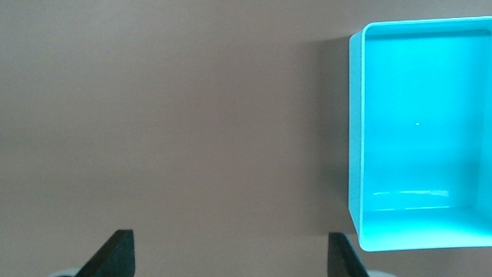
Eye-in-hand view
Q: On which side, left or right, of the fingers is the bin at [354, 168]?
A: right
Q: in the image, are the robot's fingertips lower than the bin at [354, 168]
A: yes
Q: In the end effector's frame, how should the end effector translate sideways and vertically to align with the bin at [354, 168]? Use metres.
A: right by 0.166, down by 0.059
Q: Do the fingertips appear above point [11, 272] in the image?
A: yes
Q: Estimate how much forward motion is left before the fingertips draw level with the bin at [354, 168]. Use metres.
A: 0.340
